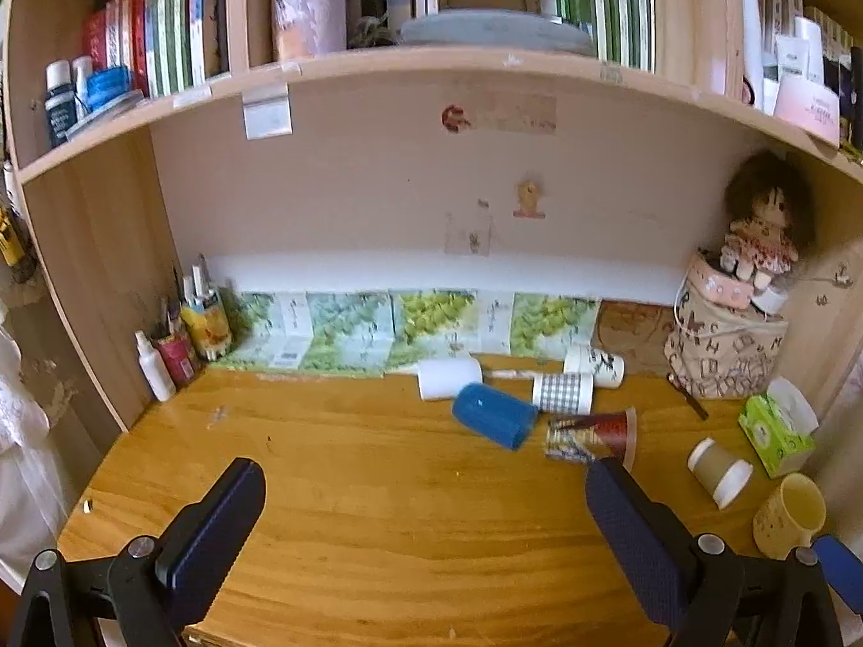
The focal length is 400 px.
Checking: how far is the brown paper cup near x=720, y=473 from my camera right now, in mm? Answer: 379 mm, roughly.
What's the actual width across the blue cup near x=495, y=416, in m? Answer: Close to 0.065 m.
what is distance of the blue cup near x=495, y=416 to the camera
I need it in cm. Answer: Close to 50.0 cm.
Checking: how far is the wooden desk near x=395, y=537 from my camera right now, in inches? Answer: About 16.2 in from the camera.
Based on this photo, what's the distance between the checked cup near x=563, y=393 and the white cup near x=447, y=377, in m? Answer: About 0.168 m.
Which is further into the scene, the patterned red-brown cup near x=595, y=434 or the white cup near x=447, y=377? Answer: My answer is the white cup.
